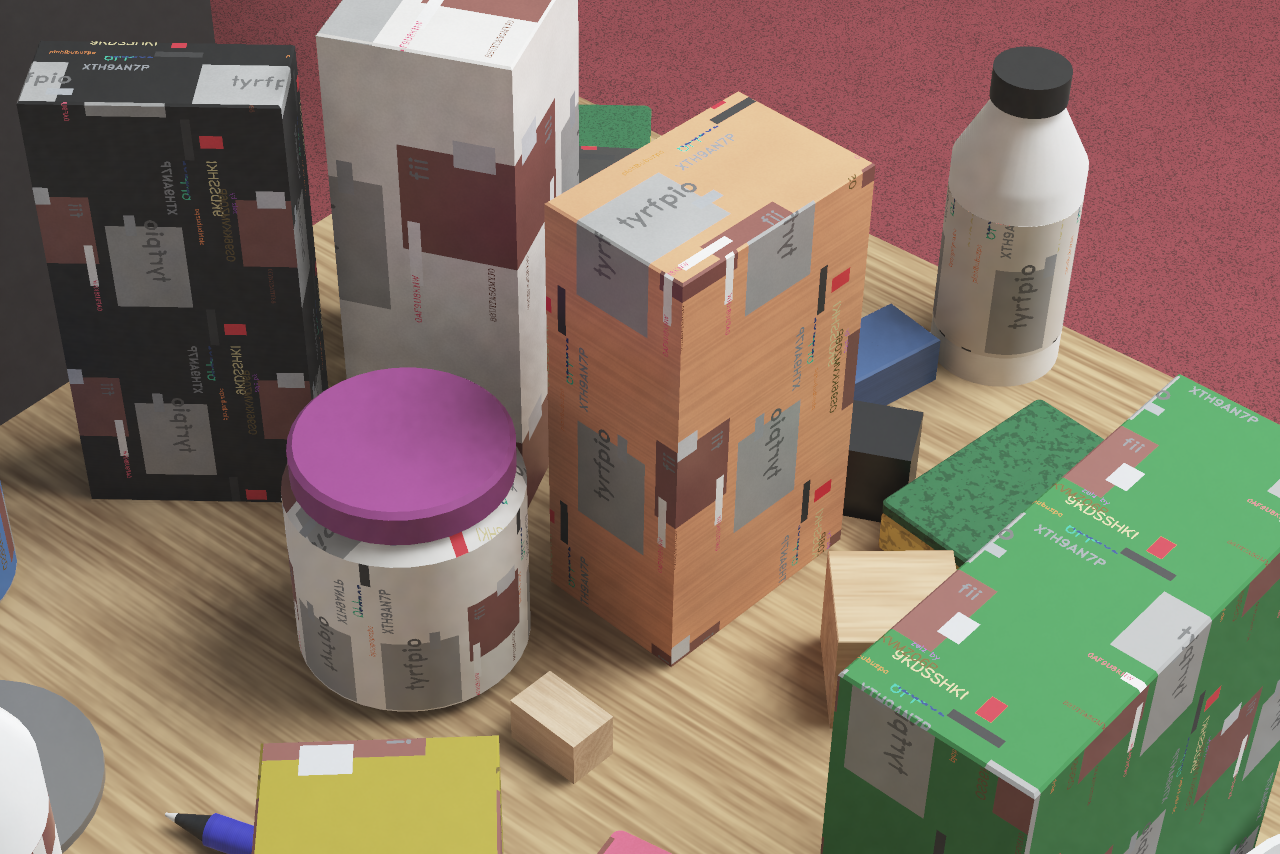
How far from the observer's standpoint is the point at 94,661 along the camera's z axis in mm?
849

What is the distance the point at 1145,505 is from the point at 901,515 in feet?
0.821

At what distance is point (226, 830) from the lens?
2.556 feet

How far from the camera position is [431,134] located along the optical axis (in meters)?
0.802

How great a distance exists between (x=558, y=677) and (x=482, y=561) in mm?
56

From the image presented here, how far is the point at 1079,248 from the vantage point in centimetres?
205.3

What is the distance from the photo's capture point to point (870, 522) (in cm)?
90.8

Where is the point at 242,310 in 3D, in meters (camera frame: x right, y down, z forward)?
(-0.141, -0.041, 0.849)

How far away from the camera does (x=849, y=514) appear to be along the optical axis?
90.9cm

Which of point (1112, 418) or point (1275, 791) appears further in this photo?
point (1112, 418)

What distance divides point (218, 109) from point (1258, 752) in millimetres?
390

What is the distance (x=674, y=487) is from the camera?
79.3cm

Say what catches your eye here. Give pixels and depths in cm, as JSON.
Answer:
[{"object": "jar", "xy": [407, 539], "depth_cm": 77.6}]

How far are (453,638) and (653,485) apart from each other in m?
0.085

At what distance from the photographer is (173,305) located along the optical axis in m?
0.848

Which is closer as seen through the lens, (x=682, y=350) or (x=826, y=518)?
(x=682, y=350)

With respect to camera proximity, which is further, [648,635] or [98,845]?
[648,635]

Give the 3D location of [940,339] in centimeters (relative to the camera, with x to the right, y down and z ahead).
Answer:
(12.2, -3.6, 97.2)
